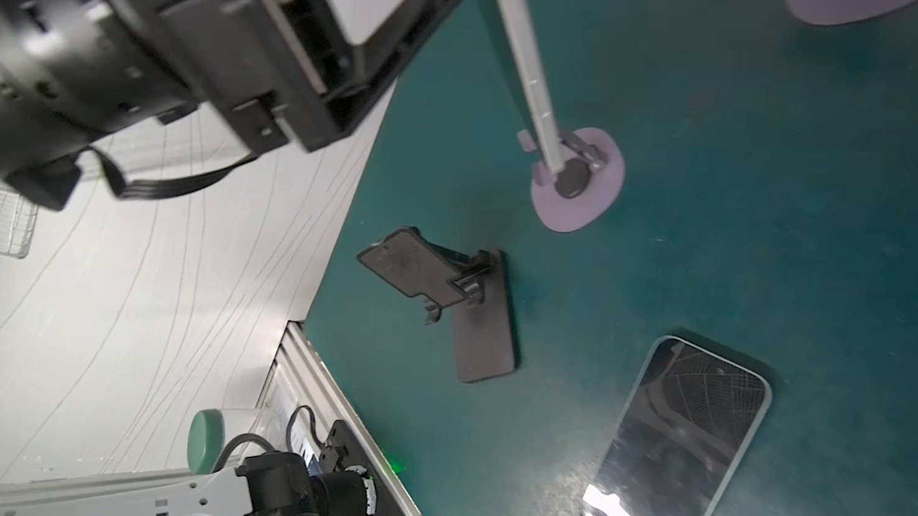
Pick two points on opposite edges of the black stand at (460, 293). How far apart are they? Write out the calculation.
True size ≈ 14.8 cm
Edge pixels: (405, 227), (515, 357)
Size in pixels = √((515 − 405)² + (357 − 227)²) = 170 px
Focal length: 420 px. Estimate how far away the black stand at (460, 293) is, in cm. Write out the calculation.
Distance from the camera = focal length × true size / size in pixels = 420 × 14.8 / 170 = 36.6 cm
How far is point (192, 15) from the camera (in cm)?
10.0
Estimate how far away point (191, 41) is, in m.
0.104
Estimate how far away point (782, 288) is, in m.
0.255
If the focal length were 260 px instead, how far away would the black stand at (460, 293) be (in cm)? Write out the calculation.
Distance from the camera = focal length × true size / size in pixels = 260 × 14.8 / 170 = 22.6 cm
